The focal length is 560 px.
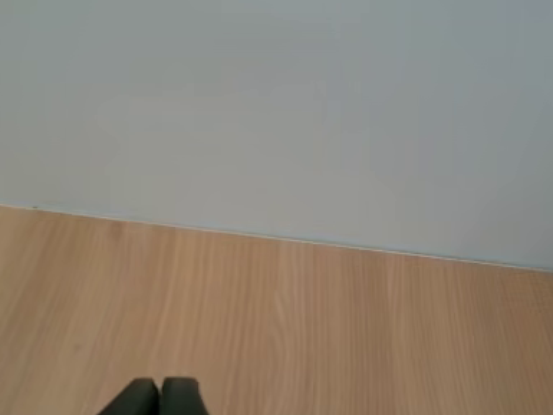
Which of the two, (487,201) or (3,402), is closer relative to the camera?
(3,402)

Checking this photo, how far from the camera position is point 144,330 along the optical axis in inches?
14.46

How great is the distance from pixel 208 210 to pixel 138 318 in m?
0.100

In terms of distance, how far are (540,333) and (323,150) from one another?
0.653 ft

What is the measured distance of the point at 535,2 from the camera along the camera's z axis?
0.299m

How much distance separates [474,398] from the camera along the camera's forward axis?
357mm

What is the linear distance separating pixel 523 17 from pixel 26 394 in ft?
1.161

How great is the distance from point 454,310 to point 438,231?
59 millimetres

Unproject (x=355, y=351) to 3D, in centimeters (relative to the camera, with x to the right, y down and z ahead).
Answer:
(5.2, 9.7, 37.3)

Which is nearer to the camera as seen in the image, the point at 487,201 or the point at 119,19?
the point at 119,19

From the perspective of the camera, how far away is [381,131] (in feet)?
1.185

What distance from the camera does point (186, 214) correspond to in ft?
1.412

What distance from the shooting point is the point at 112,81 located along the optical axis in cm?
34.8

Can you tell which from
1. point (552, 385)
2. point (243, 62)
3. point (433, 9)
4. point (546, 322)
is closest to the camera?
point (433, 9)

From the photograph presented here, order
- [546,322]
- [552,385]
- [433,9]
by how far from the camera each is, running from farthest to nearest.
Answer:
[546,322] → [552,385] → [433,9]

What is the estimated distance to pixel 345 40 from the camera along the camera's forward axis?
320 millimetres

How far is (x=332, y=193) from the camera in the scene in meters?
0.403

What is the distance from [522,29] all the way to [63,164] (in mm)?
305

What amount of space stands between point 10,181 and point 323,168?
0.787ft

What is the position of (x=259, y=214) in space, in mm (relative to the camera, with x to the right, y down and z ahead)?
(-14, 6, 424)

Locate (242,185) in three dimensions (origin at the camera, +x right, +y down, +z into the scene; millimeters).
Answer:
(-26, -15, 404)

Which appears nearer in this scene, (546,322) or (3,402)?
(3,402)

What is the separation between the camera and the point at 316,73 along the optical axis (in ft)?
1.101
